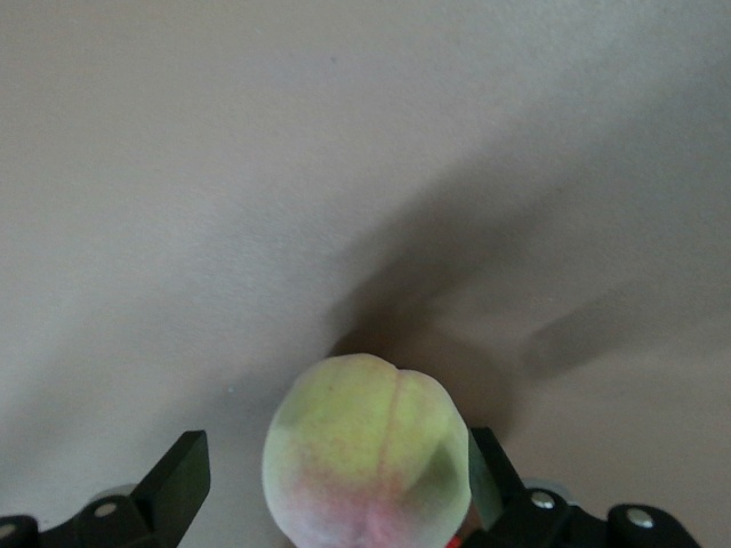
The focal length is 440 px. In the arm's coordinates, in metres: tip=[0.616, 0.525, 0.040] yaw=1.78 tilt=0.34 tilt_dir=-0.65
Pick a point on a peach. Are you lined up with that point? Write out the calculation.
Peach: at (367, 451)
Spot straight below the gripper: (339, 436)
Offset right in the picture ≈ 0.016 m
Offset up in the picture ≈ 0.012 m (measured parallel to the ground, though from here the point appears below the landing spot)
Picture right, in the arm's axes = (cos(yaw), sin(yaw)) = (cos(1.78), sin(1.78)) = (-0.208, 0.978)
Picture up, in the arm's axes = (-sin(yaw), cos(yaw)) = (-0.978, -0.208)
Move = offset right * picture right + offset up * picture up = 0.016 * (-0.208, 0.978) + 0.012 * (-0.978, -0.208) = (-0.015, 0.013) m
Goal = tip + move = (0.616, 0.525) + (-0.015, 0.013) = (0.601, 0.538) m
Length of the move = sqrt((-0.015)^2 + 0.013^2) = 0.01985 m
Lined up (within 0.02 m)? 0.01985 < 0.02, so yes
